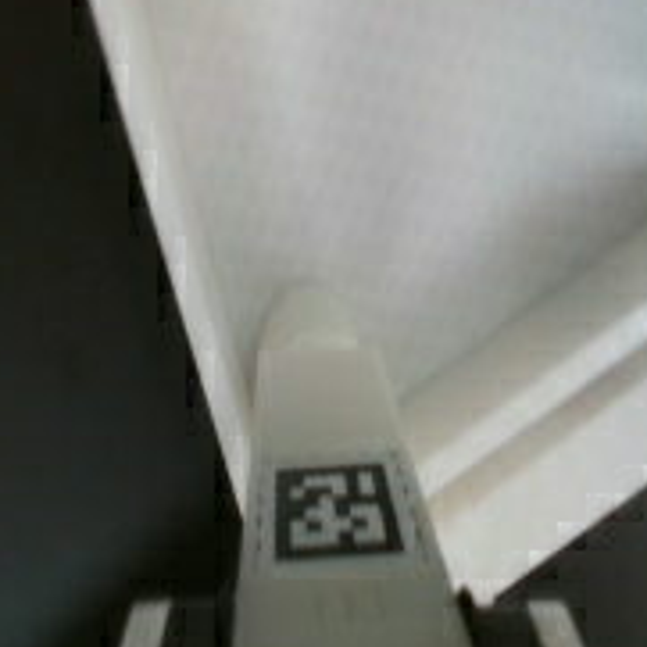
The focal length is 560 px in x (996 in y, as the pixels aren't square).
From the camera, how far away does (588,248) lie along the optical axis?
186 mm

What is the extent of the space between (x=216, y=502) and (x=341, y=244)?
6.5 centimetres

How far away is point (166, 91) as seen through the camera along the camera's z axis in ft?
0.52

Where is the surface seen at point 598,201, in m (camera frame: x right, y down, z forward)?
(0.087, -0.022, 0.184)

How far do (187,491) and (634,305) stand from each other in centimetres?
14.3

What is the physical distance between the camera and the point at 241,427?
15.5 centimetres

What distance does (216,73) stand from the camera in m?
0.16

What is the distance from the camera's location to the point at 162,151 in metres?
0.14

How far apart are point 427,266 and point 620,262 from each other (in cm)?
6.1

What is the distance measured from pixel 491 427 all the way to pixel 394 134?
5.7 centimetres

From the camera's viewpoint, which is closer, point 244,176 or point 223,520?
point 244,176

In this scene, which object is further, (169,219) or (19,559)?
(19,559)

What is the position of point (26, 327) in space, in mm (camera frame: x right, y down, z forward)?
(-90, 1, 170)

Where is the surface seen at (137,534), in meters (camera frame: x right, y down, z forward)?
(-0.063, 0.040, 0.188)

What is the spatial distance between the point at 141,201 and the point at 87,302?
2.5 centimetres

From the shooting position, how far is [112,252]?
0.17 metres

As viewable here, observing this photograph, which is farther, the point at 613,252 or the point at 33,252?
the point at 613,252

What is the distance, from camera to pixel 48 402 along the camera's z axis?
0.17m

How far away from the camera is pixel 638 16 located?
0.17m

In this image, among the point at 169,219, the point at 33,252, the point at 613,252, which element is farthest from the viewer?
the point at 613,252

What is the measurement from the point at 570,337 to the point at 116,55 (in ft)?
0.45

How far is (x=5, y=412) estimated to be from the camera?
0.17m

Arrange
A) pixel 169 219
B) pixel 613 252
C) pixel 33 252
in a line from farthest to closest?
pixel 613 252 > pixel 33 252 > pixel 169 219
